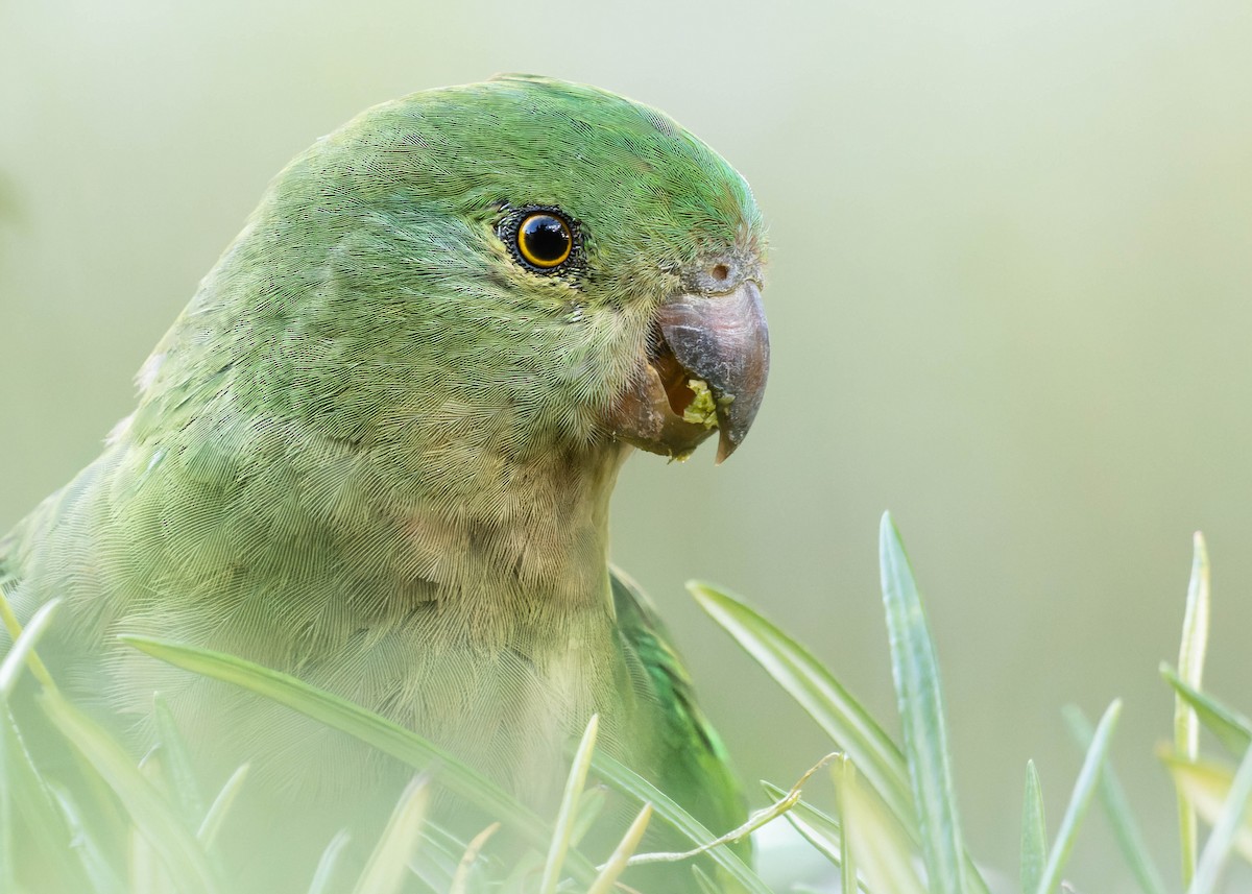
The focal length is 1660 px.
what is distance of the green grass blade @ (364,730) to the camera It's roughly 14.6 centimetres from the lens.
Along the viewing direction, how far away is the spot at (581,346)? Depth: 21.4 centimetres.
Distance of the green grass blade @ (364,730) relative to the spot at (581,346)? Looks like 8.0 centimetres.
Estimate depth: the spot at (465,666). Approximately 20.8 centimetres.
So how far away from us is the spot at (451,679) in this picture? Its depth is about 20.6 centimetres.
distance camera the spot at (417,234) Approximately 21.6 centimetres.
